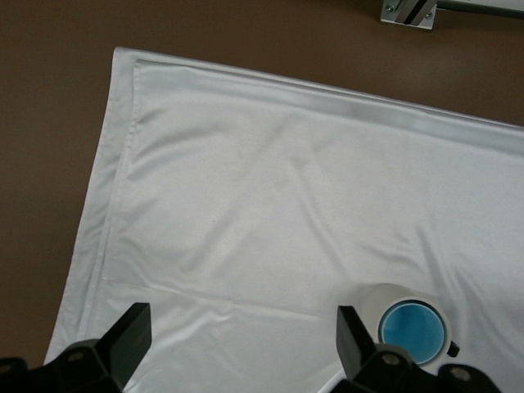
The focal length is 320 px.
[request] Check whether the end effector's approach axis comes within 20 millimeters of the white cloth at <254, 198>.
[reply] no
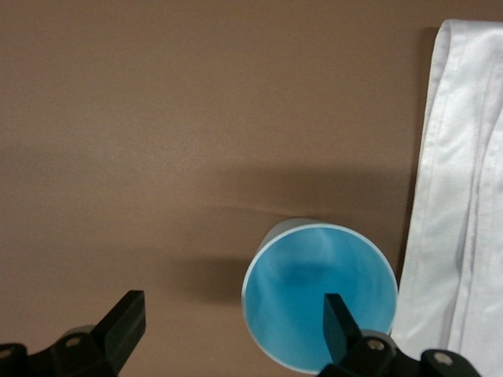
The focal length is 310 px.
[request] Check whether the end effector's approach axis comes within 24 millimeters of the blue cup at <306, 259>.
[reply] no
